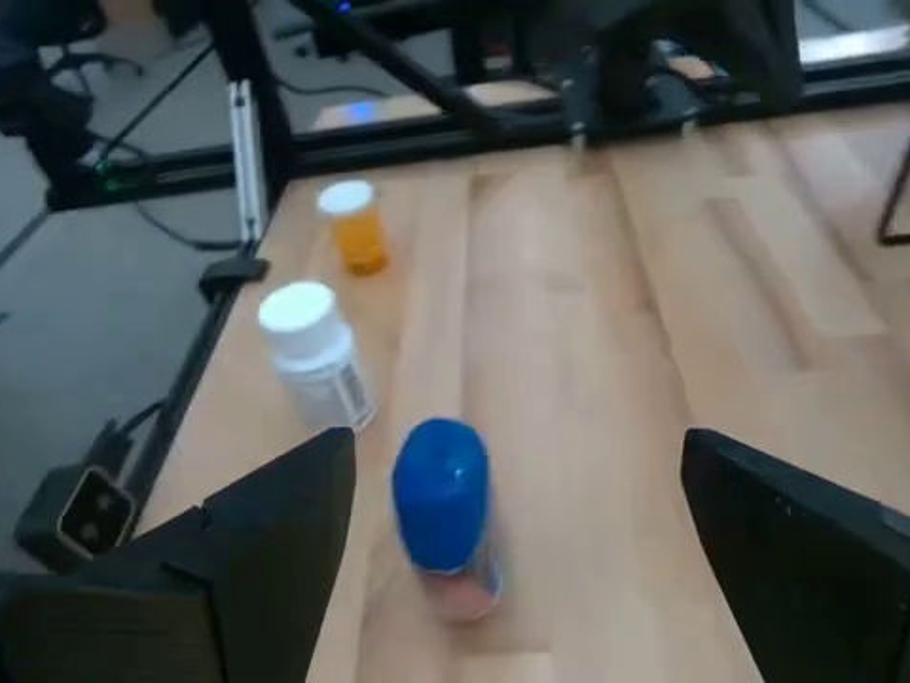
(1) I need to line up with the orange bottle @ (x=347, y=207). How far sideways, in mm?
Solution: 103 to the left
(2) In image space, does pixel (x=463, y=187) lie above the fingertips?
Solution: yes
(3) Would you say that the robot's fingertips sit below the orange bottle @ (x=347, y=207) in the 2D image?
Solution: yes
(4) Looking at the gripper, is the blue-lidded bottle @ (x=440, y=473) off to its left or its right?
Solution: left
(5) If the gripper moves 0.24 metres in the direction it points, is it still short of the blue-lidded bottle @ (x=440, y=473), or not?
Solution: no
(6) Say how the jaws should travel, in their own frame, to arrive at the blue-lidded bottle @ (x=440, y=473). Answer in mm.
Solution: 22 to the left, 80 down and 120 forward
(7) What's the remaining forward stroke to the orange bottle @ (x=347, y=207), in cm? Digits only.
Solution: 37.9
